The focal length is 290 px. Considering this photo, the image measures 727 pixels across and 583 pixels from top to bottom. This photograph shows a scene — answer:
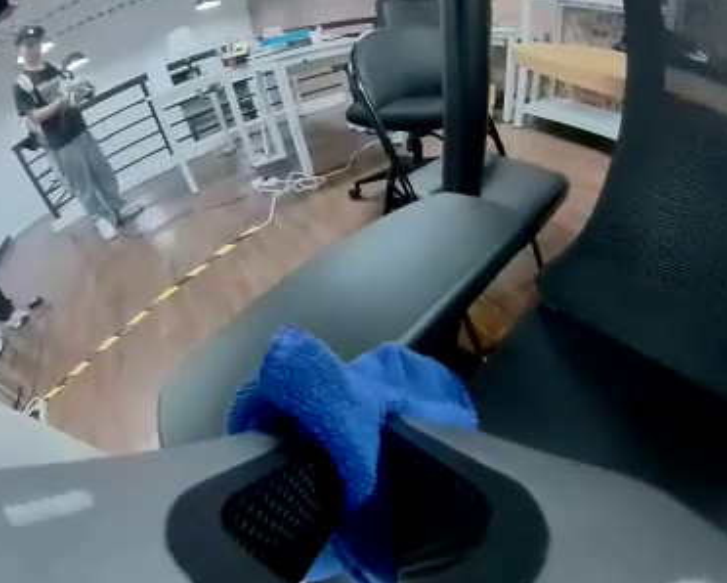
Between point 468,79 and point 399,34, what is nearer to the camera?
point 468,79

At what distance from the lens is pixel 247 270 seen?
1242 millimetres

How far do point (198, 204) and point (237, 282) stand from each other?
0.952 meters

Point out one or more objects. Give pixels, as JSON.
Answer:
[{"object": "blue cloth", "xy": [346, 400]}]

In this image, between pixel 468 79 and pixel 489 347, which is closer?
pixel 468 79

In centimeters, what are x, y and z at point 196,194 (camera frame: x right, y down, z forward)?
(-118.5, -67.2, 186.9)

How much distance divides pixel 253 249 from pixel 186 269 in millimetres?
355

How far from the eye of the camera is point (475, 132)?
283 millimetres

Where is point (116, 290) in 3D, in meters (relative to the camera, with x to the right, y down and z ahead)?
(-1.300, 0.012, 1.302)

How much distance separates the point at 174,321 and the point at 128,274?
621 mm

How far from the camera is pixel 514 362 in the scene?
33.0cm

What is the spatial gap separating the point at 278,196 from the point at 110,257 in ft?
3.810

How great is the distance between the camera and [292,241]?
132.4cm

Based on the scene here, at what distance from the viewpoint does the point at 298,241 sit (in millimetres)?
1318

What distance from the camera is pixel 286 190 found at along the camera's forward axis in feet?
5.458

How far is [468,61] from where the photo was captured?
0.761 ft

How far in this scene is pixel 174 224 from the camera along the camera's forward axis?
1648 millimetres
